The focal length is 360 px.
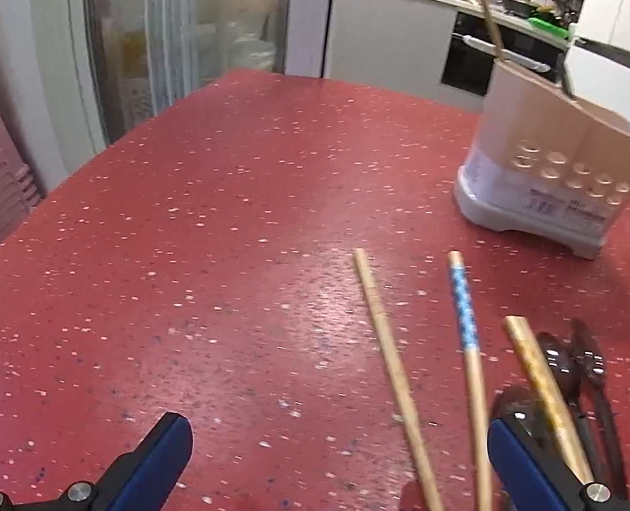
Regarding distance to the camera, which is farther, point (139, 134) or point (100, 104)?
point (100, 104)

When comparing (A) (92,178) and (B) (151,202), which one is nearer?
(B) (151,202)

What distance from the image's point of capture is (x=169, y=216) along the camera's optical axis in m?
0.263

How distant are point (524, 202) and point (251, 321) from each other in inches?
8.96

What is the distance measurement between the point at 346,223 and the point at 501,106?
0.147 meters

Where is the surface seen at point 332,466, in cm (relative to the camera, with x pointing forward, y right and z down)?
(13.8, 0.7, 9.3)

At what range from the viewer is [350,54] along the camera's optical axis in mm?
1839

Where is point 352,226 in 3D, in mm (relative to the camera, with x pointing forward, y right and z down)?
(262, 27, -22)

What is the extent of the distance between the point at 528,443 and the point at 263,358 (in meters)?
0.135

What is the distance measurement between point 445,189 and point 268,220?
0.549 ft

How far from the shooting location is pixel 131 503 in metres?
0.059

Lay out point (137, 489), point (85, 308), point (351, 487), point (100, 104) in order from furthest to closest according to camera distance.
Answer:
1. point (100, 104)
2. point (85, 308)
3. point (351, 487)
4. point (137, 489)

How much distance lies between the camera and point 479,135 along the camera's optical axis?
0.842 ft

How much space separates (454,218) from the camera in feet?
0.923

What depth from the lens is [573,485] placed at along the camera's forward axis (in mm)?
53

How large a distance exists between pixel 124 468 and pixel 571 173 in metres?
0.311

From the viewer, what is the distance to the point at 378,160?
34.4cm

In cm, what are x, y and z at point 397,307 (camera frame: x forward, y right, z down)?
(20.7, 4.9, 3.1)

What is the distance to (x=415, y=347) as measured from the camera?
0.187m

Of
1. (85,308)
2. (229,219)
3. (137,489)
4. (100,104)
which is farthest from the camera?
(100,104)

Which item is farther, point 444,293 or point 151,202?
point 151,202

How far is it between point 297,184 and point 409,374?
0.187m

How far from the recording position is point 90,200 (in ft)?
0.931
